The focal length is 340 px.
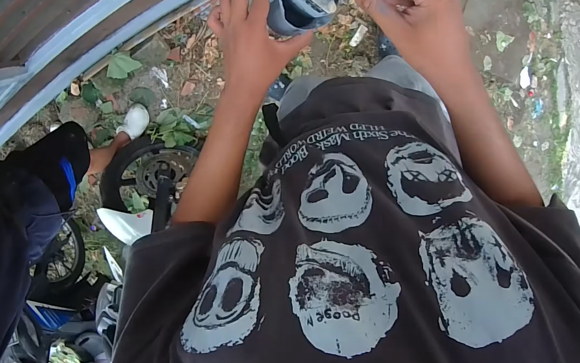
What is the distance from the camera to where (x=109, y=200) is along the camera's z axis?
114.7cm

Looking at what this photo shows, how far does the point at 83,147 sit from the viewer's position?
2.934 ft

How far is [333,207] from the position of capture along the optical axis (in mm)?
322

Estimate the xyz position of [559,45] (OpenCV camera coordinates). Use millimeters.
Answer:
(1584, -765, 1357)

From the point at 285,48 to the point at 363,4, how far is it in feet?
0.547

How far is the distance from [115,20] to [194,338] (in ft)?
3.474

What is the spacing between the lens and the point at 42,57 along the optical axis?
74.1 cm

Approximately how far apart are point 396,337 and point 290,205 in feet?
0.590

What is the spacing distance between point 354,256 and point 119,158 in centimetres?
127.7

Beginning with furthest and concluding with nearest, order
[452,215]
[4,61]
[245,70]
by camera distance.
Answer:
[4,61], [245,70], [452,215]

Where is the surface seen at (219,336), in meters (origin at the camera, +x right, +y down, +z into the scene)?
(-0.050, 0.111, 0.218)

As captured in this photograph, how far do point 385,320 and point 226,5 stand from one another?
371 millimetres

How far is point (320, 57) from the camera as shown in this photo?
1372 mm

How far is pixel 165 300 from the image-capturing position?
0.971 ft

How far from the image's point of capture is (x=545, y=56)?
1.409 metres

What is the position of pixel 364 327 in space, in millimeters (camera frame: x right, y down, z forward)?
(51, 98, 206)

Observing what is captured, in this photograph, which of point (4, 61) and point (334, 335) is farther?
point (4, 61)

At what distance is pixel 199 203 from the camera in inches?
17.04

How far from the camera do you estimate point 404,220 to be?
10.71 inches

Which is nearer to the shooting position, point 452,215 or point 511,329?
point 511,329

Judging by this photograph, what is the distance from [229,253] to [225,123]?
19.2 centimetres

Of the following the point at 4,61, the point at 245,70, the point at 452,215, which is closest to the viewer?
the point at 452,215

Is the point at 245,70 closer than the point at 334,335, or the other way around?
the point at 334,335
